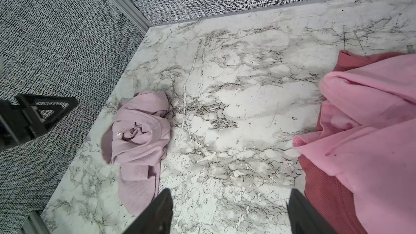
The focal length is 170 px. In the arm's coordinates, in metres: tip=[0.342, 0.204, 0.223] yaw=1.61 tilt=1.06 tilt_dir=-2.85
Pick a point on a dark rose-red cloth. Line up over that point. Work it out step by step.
Dark rose-red cloth: at (332, 200)
Going straight down, the gripper lands at: (284, 205)
Gap right in the picture ≈ 0.065 m
Gap up in the picture ≈ 0.004 m
Picture right, in the arm's axes = (cos(yaw), sin(yaw)) = (cos(1.61), sin(1.61)) = (-0.039, 0.999)
Picture up, in the arm's axes = (-sin(yaw), cos(yaw)) = (-0.999, -0.039)
Move = gap right × picture right + gap up × picture up = 0.065 × (-0.039, 0.999) + 0.004 × (-0.999, -0.039) = (-0.007, 0.065) m
New position = tip + move = (0.342, 0.204) + (-0.007, 0.065) = (0.335, 0.269) m
Length of the move = √((-0.007)² + 0.065²) = 0.065 m
Lined up before the move (within 0.02 m)? 0.065 ≥ 0.02, so no
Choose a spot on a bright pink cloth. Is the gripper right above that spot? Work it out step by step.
Bright pink cloth: at (402, 125)
Going straight down, the gripper lands at: (284, 205)
Gap right in the picture ≈ 0.131 m
Gap up in the picture ≈ 0.056 m
Picture right, in the arm's axes = (cos(yaw), sin(yaw)) = (cos(1.61), sin(1.61)) = (-0.039, 0.999)
Picture up, in the arm's axes = (-sin(yaw), cos(yaw)) = (-0.999, -0.039)
Move = gap right × picture right + gap up × picture up = 0.131 × (-0.039, 0.999) + 0.056 × (-0.999, -0.039) = (-0.061, 0.129) m
New position = tip + move = (0.342, 0.204) + (-0.061, 0.129) = (0.281, 0.333) m
Length of the move = √((-0.061)² + 0.129²) = 0.143 m
Lined up (within 0.02 m)? 0.143 ≥ 0.02, so no
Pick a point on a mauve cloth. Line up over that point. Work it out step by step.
Mauve cloth: at (139, 135)
Going straight down, the gripper lands at: (284, 205)
Gap right in the picture ≈ -0.297 m
Gap up in the picture ≈ 0.137 m
Picture right, in the arm's axes = (cos(yaw), sin(yaw)) = (cos(1.61), sin(1.61)) = (-0.039, 0.999)
Picture up, in the arm's axes = (-sin(yaw), cos(yaw)) = (-0.999, -0.039)
Move = gap right × picture right + gap up × picture up = -0.297 × (-0.039, 0.999) + 0.137 × (-0.999, -0.039) = (-0.125, -0.302) m
New position = tip + move = (0.342, 0.204) + (-0.125, -0.302) = (0.217, -0.098) m
Length of the move = √((-0.125)² + (-0.302)²) = 0.327 m
Lined up before the move (within 0.02 m)? 0.327 ≥ 0.02, so no
